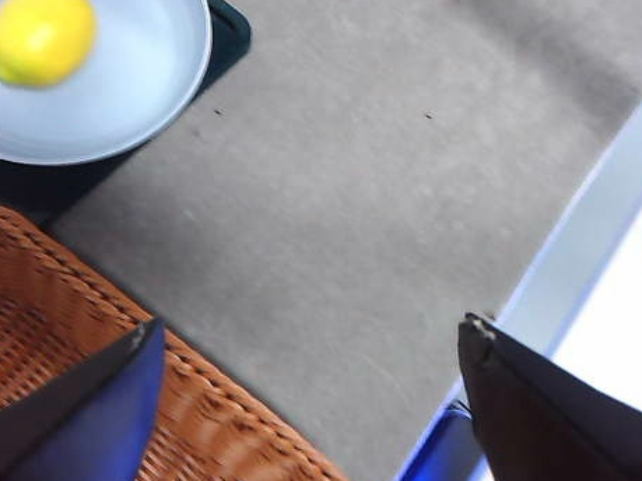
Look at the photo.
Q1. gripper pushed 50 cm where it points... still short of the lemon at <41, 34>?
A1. no

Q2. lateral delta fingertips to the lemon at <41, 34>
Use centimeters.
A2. left: 18.4 cm

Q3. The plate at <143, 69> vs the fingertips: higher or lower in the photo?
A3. higher

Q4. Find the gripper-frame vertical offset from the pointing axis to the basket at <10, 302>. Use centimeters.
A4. down: 12.4 cm

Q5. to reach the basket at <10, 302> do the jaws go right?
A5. no

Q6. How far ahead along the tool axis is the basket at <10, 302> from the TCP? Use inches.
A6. around 9.5 in

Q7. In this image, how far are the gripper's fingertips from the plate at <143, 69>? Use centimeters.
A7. around 39.9 cm

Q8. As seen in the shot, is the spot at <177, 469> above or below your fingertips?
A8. below

